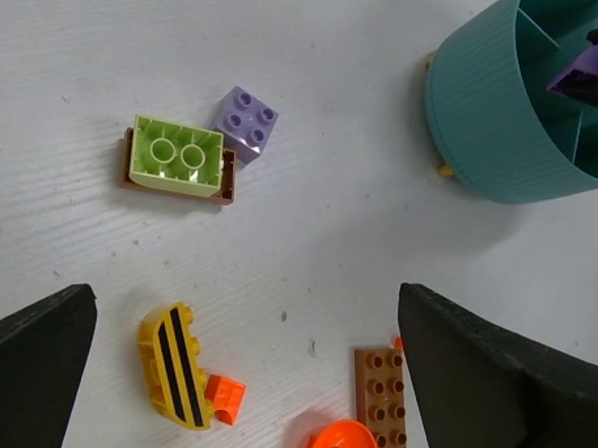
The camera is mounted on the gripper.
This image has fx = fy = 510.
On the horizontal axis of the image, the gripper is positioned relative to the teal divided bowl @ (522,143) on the left.
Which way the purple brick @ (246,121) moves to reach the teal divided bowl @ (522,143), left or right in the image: right.
